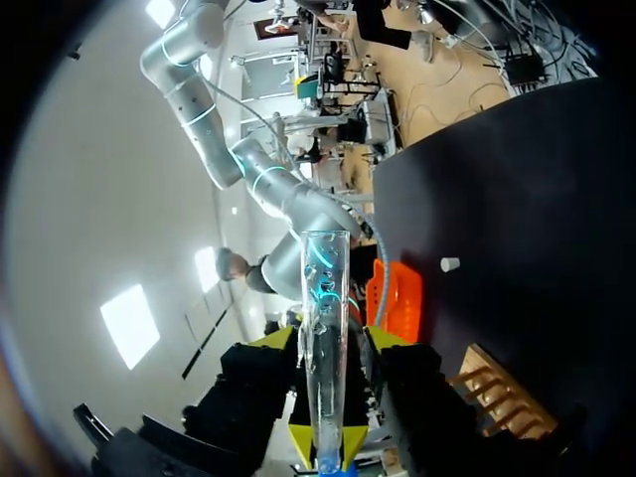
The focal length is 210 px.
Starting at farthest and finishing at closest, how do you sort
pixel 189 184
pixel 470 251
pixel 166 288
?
pixel 189 184 > pixel 166 288 > pixel 470 251

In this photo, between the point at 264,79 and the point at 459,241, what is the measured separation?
6.306 m

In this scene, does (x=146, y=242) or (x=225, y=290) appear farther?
(x=225, y=290)

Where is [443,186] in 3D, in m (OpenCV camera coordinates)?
(0.190, -0.103, 0.300)

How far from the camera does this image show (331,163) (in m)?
4.762

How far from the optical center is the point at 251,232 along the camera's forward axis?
4974 mm

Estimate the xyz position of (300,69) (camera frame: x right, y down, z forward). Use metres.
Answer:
(-0.663, -4.307, 3.652)

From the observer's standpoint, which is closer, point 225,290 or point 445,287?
point 445,287

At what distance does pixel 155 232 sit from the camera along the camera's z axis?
1701 millimetres

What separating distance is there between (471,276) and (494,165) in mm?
160

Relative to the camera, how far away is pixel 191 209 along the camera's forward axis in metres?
2.525

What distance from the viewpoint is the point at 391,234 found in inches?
22.38

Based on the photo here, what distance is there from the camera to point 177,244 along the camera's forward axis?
213.7cm

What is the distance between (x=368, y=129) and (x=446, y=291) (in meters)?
1.927

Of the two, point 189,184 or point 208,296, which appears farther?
point 208,296

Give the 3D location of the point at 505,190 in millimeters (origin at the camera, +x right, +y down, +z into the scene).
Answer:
(204, -68, 173)

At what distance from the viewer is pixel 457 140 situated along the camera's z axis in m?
0.236

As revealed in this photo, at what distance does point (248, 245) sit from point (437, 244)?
5.097m

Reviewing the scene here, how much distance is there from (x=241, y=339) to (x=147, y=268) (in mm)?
2752

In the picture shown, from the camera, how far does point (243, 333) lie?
3.829m

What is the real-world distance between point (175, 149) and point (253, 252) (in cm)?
335.6

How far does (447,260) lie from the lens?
28.2cm

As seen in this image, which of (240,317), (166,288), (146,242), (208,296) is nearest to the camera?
(146,242)
